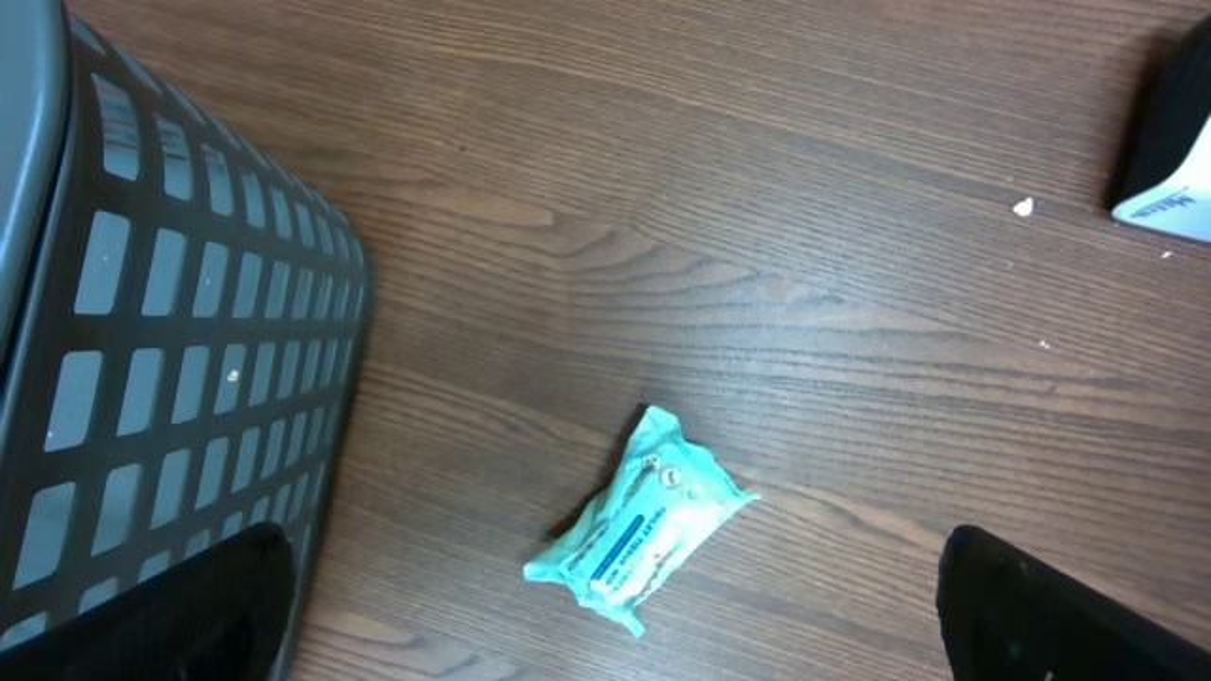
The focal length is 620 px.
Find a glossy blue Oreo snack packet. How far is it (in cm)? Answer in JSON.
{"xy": [670, 498], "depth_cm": 35.3}
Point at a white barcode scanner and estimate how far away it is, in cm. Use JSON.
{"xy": [1166, 182], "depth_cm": 32.3}
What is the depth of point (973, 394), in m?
0.378
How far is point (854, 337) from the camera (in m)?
0.381
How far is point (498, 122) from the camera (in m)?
0.391
